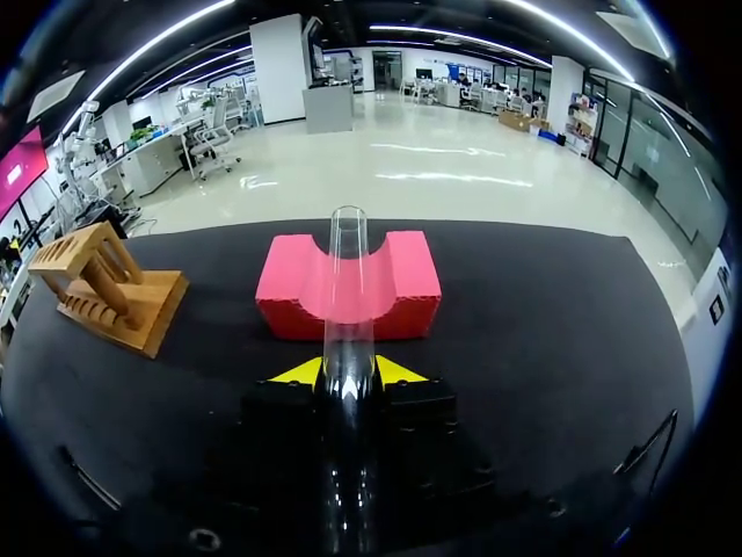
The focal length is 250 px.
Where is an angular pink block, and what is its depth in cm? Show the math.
Position in the image: (400, 284)
Edge pixels: (257, 290), (438, 284)
Span in the image = sqrt((438 - 257)^2 + (290 - 284)^2) = 181 px
Physical span ≈ 7.9 cm
Distance = focal length * physical span / span in the image = 250 * 7.9 / 181 = 10.9 cm
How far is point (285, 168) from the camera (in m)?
2.30
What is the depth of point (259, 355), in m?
0.12
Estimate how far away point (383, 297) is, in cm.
11.0
